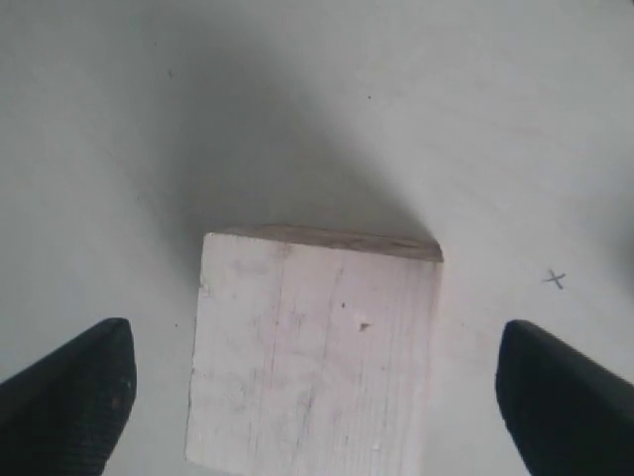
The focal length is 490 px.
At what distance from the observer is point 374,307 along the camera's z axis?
0.468ft

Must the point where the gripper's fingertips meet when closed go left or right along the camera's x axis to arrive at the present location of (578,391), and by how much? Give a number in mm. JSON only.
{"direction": "right", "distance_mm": 46}

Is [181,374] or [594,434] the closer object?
[594,434]

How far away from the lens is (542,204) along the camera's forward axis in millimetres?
213

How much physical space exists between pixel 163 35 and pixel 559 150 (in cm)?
19.9

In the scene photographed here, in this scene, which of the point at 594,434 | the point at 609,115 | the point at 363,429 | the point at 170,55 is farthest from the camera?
the point at 170,55

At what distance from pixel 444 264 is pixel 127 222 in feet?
0.549

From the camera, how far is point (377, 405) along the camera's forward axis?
0.471 ft

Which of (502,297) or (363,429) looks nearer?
(363,429)

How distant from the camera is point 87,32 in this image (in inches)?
10.46

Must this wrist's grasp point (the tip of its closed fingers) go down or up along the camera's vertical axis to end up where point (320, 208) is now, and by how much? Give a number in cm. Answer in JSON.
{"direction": "up", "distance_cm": 3.9}

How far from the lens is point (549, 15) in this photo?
210 mm

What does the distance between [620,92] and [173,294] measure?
9.03 inches

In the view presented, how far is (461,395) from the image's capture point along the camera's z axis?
226mm

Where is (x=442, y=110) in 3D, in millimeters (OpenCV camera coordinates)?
(57, -50, 222)

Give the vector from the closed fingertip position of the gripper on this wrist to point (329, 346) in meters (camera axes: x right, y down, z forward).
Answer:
(0.003, 0.004, 0.026)

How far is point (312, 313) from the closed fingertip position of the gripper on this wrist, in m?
0.027

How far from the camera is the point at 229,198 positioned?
250mm

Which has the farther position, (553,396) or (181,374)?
(181,374)

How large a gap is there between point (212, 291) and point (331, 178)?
0.332 ft

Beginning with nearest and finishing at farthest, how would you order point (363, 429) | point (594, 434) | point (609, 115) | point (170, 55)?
1. point (594, 434)
2. point (363, 429)
3. point (609, 115)
4. point (170, 55)

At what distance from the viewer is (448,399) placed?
0.228 meters

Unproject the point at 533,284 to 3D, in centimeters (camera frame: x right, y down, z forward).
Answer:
(9.5, 2.8, 21.6)

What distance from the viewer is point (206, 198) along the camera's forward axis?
0.253 meters

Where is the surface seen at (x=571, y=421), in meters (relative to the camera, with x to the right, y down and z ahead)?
(0.047, 0.037, 0.091)

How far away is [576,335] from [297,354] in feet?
0.441

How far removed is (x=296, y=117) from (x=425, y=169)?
67mm
